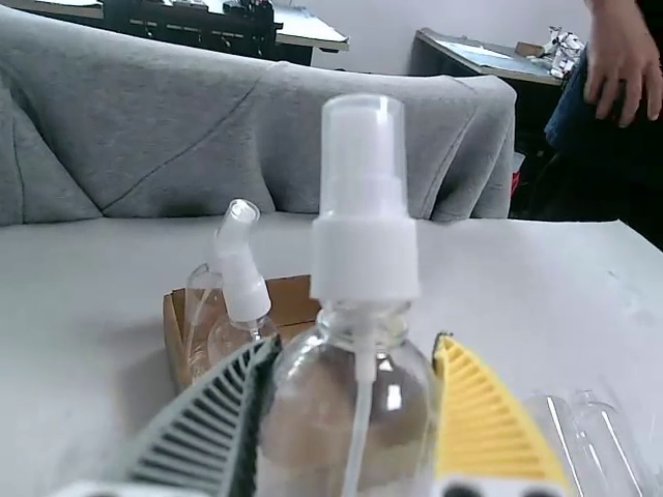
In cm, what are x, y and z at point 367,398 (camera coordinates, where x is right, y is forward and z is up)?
(0.7, 9.6, -3.1)

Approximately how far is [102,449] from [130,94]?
0.27 metres

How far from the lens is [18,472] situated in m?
0.28

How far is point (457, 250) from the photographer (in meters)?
0.54

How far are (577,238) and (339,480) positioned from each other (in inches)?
23.83

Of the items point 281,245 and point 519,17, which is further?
point 519,17

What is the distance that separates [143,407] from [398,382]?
289mm

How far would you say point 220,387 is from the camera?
0.10 metres

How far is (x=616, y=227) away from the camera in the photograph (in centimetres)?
66.0

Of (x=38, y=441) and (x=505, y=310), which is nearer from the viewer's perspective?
(x=38, y=441)

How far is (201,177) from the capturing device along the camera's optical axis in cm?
48.2

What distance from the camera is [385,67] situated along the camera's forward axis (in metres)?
2.53

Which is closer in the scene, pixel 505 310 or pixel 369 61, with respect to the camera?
pixel 505 310

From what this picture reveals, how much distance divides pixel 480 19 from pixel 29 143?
2585 mm

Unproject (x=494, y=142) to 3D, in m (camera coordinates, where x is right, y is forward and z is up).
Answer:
(0.183, 0.533, 0.122)

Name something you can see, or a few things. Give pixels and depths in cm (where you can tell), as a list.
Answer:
- held bottle (233, 300)
- grey sofa (155, 124): 40.9 cm

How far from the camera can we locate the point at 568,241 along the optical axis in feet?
1.97

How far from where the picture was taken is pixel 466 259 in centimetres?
52.8
